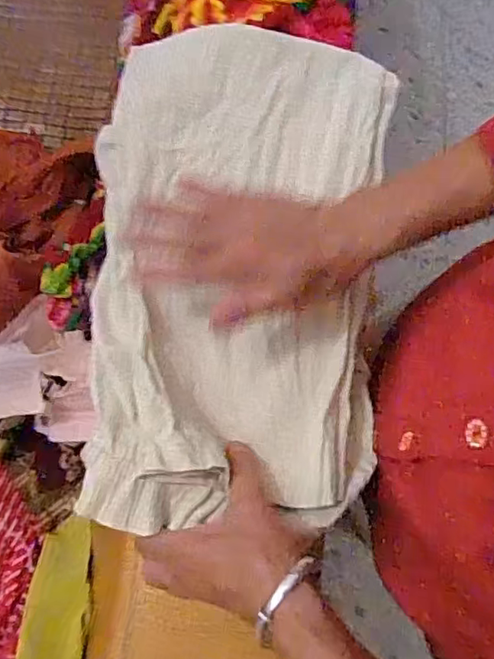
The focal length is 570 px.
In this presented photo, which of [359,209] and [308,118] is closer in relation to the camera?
[359,209]

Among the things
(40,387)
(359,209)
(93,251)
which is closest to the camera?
(359,209)

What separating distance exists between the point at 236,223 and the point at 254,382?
118 mm

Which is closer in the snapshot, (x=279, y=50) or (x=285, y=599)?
(x=285, y=599)

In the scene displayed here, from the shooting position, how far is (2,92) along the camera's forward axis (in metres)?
0.780

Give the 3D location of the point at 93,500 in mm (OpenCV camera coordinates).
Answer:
(-101, 110, 387)

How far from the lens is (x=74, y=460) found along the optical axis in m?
0.650

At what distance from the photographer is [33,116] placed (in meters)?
0.784

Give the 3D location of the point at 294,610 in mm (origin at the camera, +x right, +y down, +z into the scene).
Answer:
(26, 149, 324)

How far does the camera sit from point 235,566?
347 millimetres

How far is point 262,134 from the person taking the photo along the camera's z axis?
1.479 feet

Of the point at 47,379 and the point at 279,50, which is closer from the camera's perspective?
the point at 279,50

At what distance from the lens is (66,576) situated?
559 millimetres

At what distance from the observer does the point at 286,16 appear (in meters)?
0.486

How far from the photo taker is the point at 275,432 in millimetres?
415

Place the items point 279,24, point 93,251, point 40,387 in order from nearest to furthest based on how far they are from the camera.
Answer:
point 279,24 → point 93,251 → point 40,387

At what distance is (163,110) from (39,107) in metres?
0.419

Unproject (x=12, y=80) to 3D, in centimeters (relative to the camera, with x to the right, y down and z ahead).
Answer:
(-33.8, -35.9, 78.2)

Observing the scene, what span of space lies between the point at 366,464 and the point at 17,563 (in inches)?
13.72

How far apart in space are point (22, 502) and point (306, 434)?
1.150ft

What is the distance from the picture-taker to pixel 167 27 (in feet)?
1.744

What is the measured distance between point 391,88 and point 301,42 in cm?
8.8

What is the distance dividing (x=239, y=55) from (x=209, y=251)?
0.197 metres
